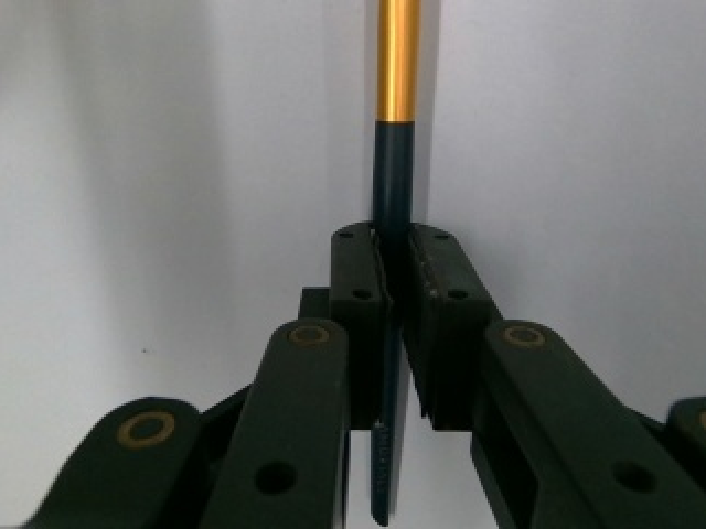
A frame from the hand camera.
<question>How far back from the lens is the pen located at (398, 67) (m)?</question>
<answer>0.085 m</answer>
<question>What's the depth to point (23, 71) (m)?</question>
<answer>0.104 m</answer>
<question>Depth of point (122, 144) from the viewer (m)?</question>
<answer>0.106 m</answer>
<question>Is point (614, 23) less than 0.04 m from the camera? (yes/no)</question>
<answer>no</answer>
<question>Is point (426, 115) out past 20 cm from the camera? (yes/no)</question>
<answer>no</answer>
